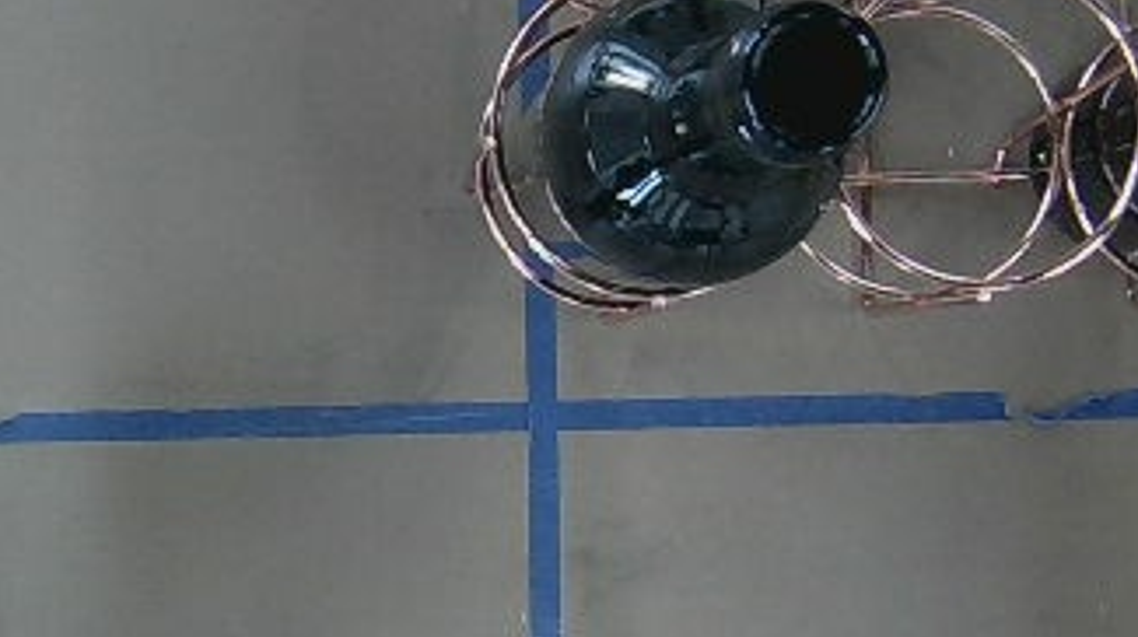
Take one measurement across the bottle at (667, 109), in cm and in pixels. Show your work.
Actual size ≈ 6.9 cm
Edge pixels: (562, 57), (832, 191)
Size in pixels = sqrt((832 - 562)^2 + (191 - 57)^2) = 301 px
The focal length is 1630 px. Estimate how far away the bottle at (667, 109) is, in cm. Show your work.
Depth = focal length * actual size / size in pixels = 1630 * 6.9 / 301 = 37.4 cm
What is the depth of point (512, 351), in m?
0.537
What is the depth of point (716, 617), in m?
0.540
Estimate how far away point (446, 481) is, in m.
0.539
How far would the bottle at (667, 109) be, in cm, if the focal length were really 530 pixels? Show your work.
Depth = focal length * actual size / size in pixels = 530 * 6.9 / 301 = 12.1 cm
